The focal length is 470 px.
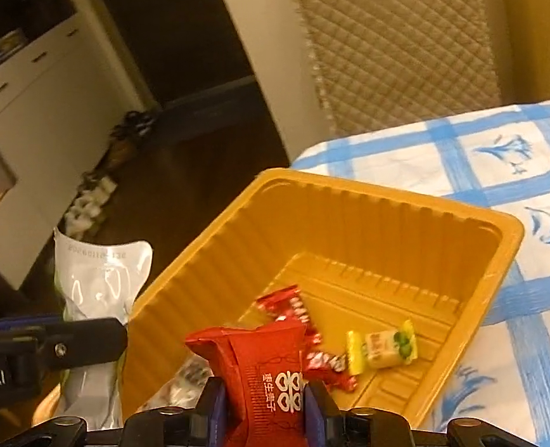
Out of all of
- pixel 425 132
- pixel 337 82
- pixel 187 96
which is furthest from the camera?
pixel 187 96

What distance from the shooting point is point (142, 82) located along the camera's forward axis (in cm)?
301.9

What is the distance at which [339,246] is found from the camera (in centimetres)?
36.9

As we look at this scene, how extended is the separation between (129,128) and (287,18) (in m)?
1.84

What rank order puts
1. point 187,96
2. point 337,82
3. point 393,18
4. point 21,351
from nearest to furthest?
1. point 21,351
2. point 393,18
3. point 337,82
4. point 187,96

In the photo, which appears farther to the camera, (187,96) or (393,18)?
(187,96)

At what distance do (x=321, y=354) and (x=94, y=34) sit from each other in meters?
2.96

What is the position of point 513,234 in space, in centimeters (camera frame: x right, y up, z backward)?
(14.1, -0.4, -25.6)

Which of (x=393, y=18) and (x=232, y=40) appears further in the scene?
(x=232, y=40)

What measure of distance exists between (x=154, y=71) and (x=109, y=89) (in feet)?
1.21

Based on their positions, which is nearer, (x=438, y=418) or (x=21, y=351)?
(x=21, y=351)

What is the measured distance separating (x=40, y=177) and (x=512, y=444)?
235.0 centimetres

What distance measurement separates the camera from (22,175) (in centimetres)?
197.4

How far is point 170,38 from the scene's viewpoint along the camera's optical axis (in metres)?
2.85

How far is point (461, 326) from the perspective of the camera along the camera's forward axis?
0.732ft

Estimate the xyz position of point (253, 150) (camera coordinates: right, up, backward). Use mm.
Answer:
(-103, 349, -2250)

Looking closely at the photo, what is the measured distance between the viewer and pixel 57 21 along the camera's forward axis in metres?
2.46

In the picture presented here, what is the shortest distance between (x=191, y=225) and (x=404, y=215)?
1667mm

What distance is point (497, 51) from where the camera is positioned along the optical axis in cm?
116.5

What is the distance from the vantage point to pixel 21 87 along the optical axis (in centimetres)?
202.3

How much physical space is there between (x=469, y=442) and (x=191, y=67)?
313.0 cm

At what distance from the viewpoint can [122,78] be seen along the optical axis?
2.89 m

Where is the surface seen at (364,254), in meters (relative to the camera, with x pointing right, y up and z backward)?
(0.067, -0.023, -0.355)
